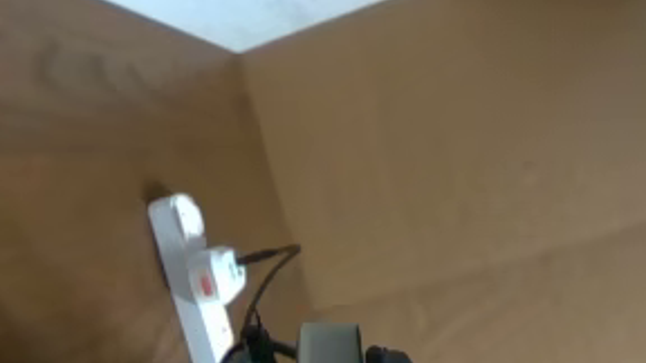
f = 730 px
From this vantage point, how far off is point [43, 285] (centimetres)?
The camera is 50.6 cm from point [43, 285].

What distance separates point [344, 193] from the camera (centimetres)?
110.2 cm from the camera.

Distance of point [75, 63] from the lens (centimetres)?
That's 63.5 cm.

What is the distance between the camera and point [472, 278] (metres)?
1.057 m or so.

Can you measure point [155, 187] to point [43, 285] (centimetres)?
22.9 cm or so.

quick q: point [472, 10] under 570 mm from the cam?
no

